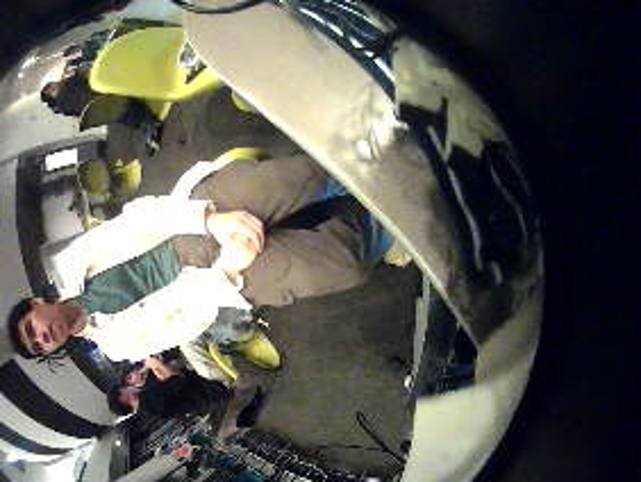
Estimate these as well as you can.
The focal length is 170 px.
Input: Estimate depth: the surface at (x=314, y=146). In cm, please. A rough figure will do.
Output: The camera is 10 centimeters from the surface at (x=314, y=146).
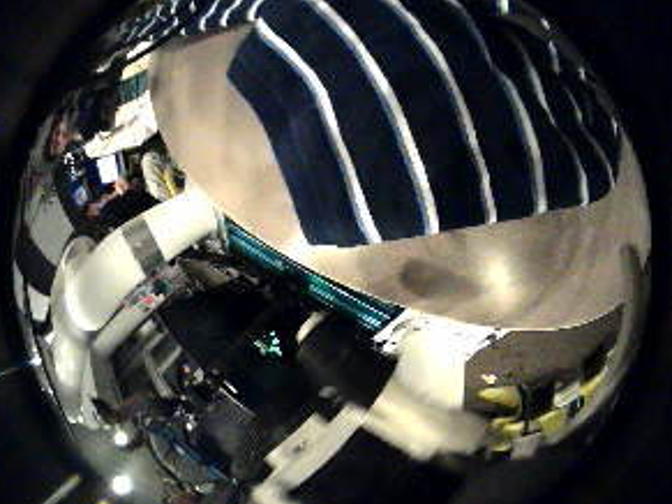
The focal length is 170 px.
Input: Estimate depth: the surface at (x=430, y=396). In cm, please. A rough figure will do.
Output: The camera is 13 centimeters from the surface at (x=430, y=396).
